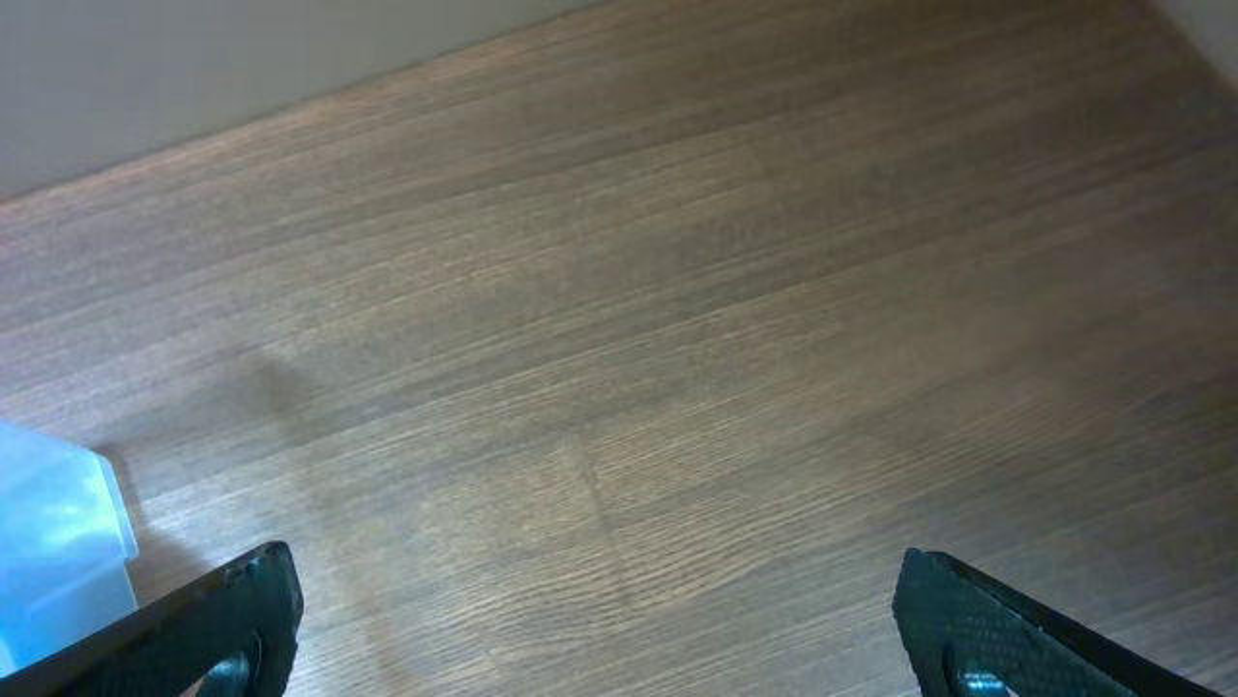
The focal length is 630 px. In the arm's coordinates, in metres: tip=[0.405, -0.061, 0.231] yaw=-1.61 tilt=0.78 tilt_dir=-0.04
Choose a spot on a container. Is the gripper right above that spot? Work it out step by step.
Container: at (58, 533)
Where the gripper would land: (615, 575)
Error right in the image ≈ -0.276 m
Error up in the image ≈ 0.017 m
Image right, in the arm's axes = (cos(yaw), sin(yaw)) = (cos(-1.61), sin(-1.61)) = (-0.039, -0.999)
Image up, in the arm's axes = (-sin(yaw), cos(yaw)) = (0.999, -0.039)
Move = error right × image right + error up × image up = -0.276 × (-0.039, -0.999) + 0.017 × (0.999, -0.039) = (0.028, 0.275) m
Goal = tip + move = (0.405, -0.061) + (0.028, 0.275) = (0.433, 0.214) m
Distance to move = √(0.028² + 0.275²) = 0.276 m
Lined up (within 0.02 m)? 0.276 ≥ 0.02, so no
